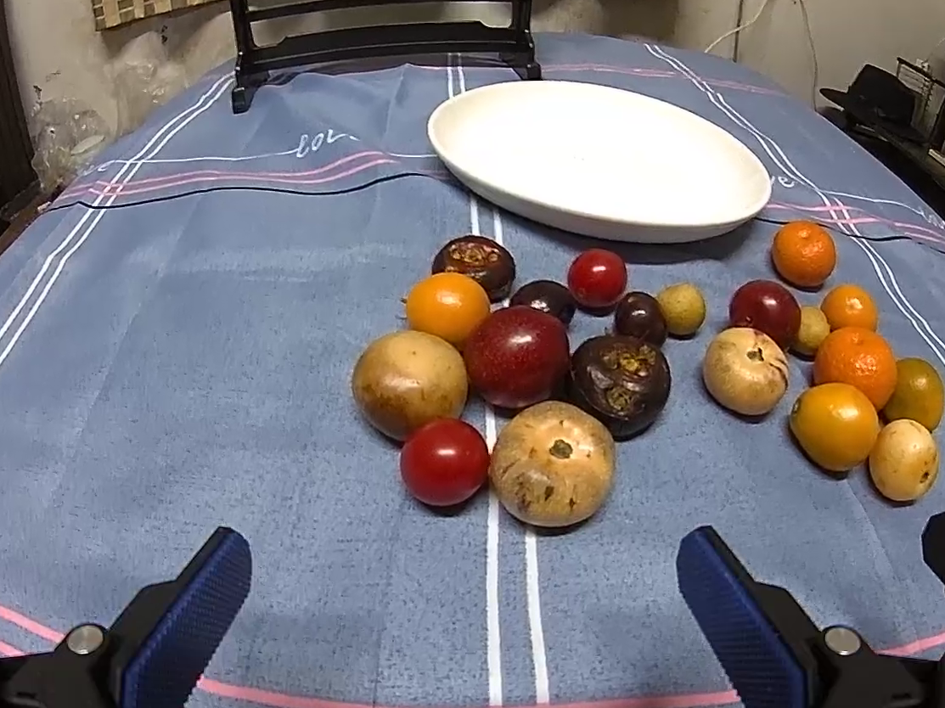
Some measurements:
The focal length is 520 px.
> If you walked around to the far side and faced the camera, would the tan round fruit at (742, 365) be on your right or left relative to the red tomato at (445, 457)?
Left
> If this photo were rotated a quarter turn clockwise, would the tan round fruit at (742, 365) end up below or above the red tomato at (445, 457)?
Below
